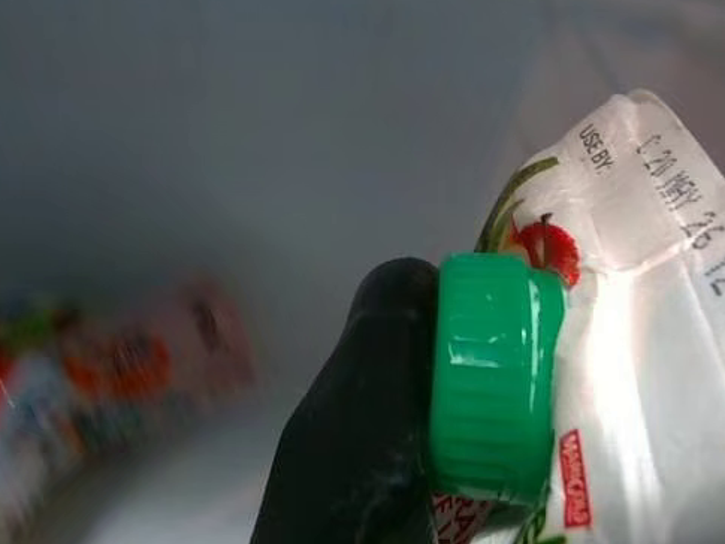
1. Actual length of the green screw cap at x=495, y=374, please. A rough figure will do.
3 cm
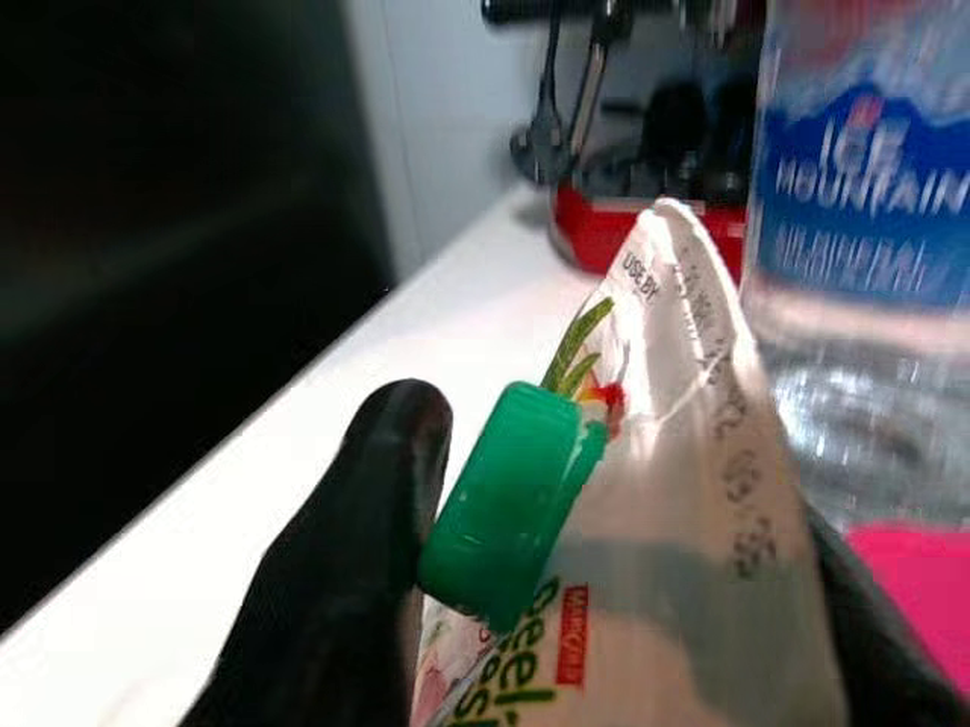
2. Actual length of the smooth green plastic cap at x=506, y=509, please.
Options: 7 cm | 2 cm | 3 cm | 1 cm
3 cm
